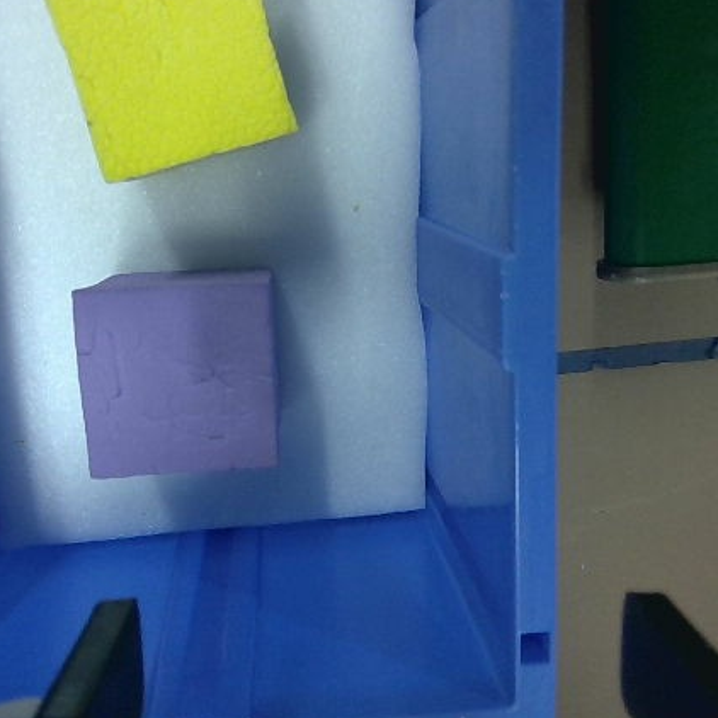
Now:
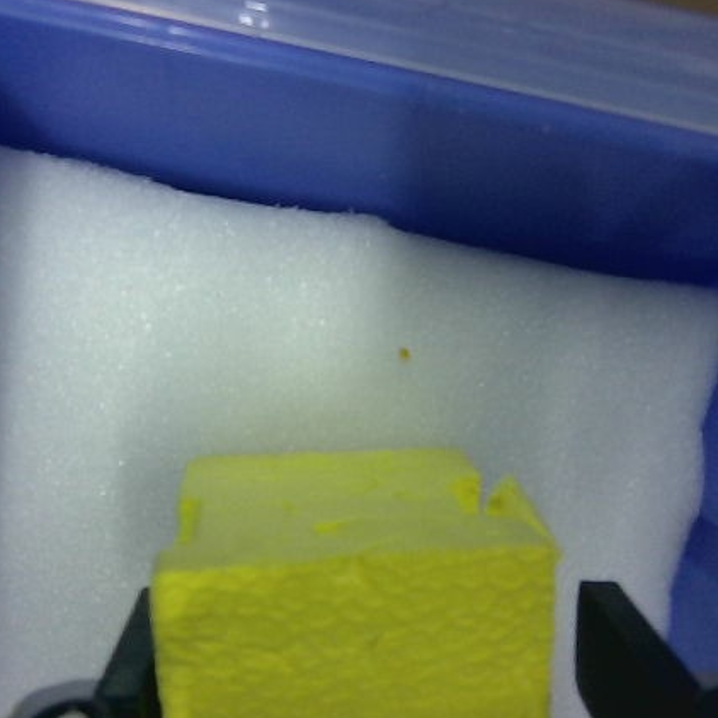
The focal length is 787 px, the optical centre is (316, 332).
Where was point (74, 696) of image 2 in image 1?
on the gripper
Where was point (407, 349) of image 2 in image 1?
out of view
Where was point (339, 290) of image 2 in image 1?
out of view
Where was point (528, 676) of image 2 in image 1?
out of view
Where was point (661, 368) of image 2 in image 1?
out of view
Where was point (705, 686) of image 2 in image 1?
on the gripper
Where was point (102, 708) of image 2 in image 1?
on the gripper
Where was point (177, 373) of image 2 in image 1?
out of view
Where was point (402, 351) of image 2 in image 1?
out of view
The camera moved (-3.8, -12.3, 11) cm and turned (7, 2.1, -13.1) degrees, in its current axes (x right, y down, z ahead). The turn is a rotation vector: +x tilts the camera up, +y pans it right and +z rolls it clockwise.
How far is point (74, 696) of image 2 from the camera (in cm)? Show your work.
Match in image 1: it moves with the camera, so can't triangulate
Depth by eye ≈ 11.3 cm
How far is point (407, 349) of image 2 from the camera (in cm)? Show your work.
Match in image 1: out of view, so can't triangulate
Depth by eye ≈ 17.8 cm
